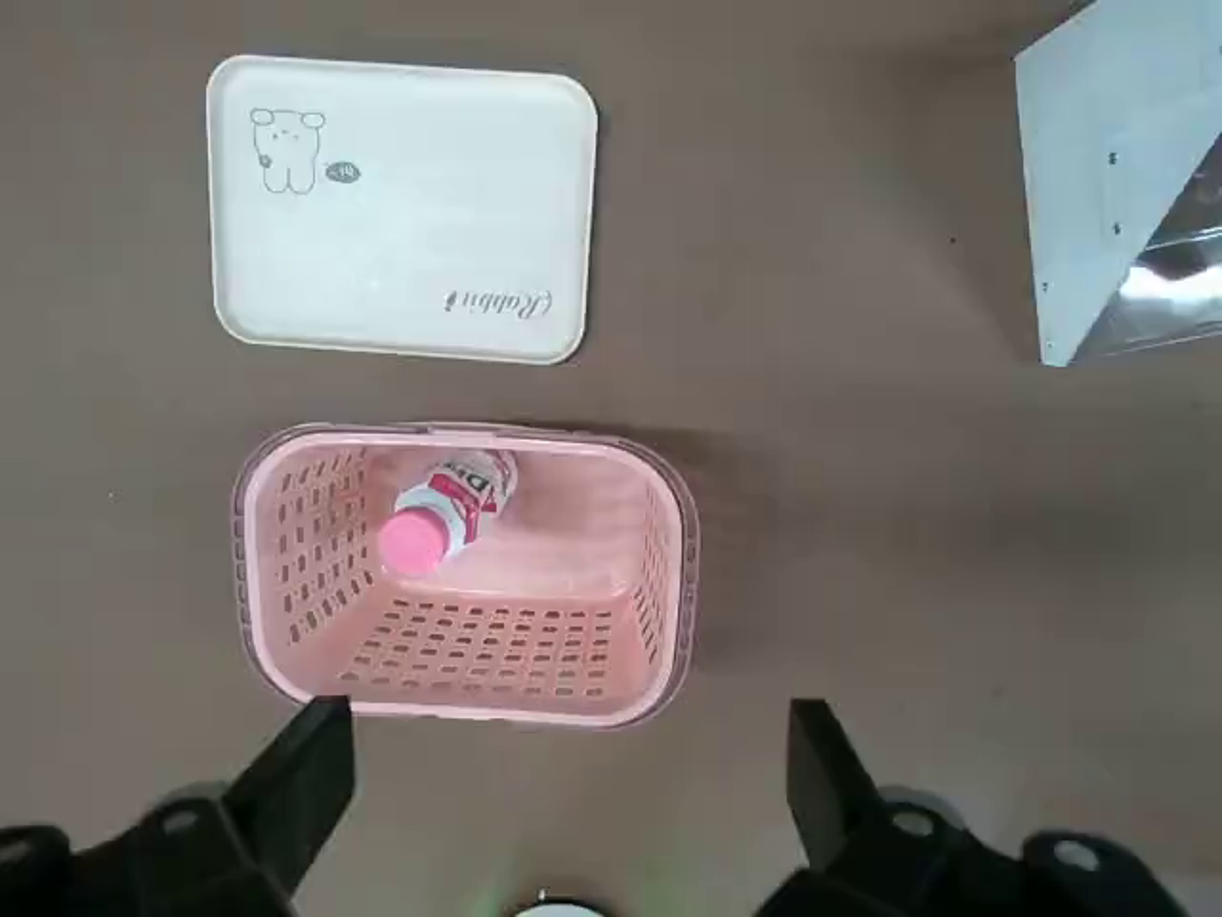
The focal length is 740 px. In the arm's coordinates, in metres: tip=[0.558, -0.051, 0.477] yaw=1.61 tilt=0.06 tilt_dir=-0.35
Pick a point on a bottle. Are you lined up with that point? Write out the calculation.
Bottle: at (464, 491)
Where the gripper would land: (621, 458)
Error right in the picture ≈ -0.105 m
Error up in the picture ≈ -0.026 m
Picture right, in the arm's axes = (cos(yaw), sin(yaw)) = (cos(1.61), sin(1.61)) = (-0.039, 0.999)
Picture up, in the arm's axes = (-sin(yaw), cos(yaw)) = (-0.999, -0.039)
Move = error right · picture right + error up · picture up = -0.105 · (-0.039, 0.999) + (-0.026) · (-0.999, -0.039) = (0.030, -0.104) m
Target = tip + move = (0.558, -0.051) + (0.030, -0.104) = (0.588, -0.155) m
Length of the move = √(0.030² + (-0.104)²) = 0.108 m
Lined up (within 0.02 m)? 0.108 ≥ 0.02, so no
